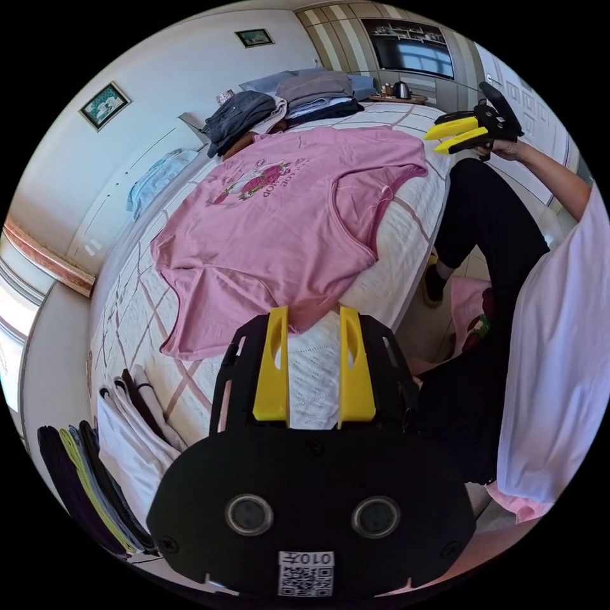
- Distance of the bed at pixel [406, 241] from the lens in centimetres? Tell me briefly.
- About 22.5 centimetres.
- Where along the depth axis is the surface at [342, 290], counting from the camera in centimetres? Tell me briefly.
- Somewhere near 20.3 centimetres.
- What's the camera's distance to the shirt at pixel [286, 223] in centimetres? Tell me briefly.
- 25.2 centimetres or so.
